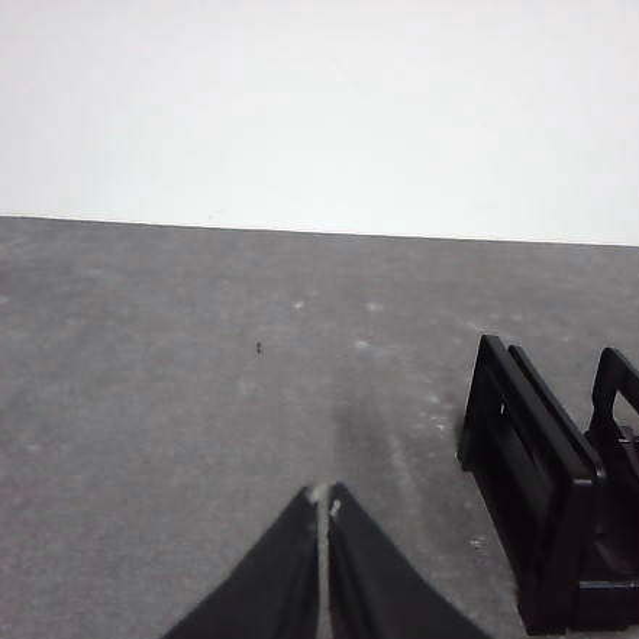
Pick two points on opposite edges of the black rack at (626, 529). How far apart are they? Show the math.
Physical size ≈ 13.2 cm
Edges: (617, 351), (617, 628)
Apparent size = 628 − 351 = 277 px
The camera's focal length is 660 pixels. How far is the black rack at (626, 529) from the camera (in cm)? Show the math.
Depth = focal length × physical size ÷ apparent size = 660 × 13.2 ÷ 277 = 31.5 cm
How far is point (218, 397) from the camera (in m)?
0.415
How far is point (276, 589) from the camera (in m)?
0.085
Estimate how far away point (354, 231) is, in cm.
72.1
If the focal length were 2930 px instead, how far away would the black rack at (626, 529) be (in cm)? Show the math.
Depth = focal length × physical size ÷ apparent size = 2930 × 13.2 ÷ 277 = 139.6 cm
